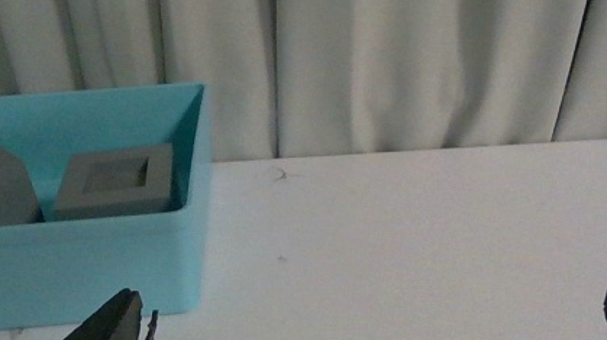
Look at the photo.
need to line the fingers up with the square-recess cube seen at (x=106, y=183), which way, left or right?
Left
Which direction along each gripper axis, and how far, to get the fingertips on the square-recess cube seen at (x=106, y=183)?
Left by 17.2 centimeters, down by 18.0 centimeters, forward by 32.5 centimeters
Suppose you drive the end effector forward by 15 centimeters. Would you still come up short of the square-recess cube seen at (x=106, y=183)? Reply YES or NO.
YES
